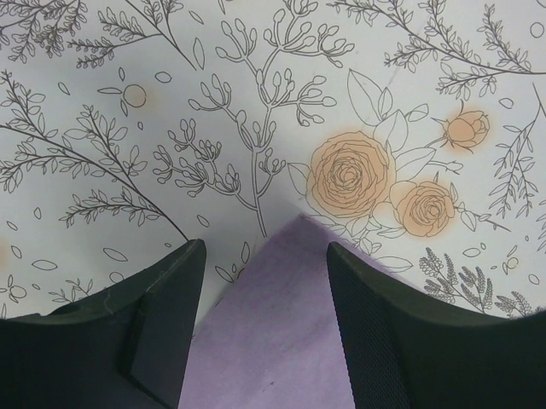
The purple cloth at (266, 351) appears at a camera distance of 0.169 metres.
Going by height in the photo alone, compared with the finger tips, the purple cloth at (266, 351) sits lower.
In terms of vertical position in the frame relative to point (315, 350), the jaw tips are further up.
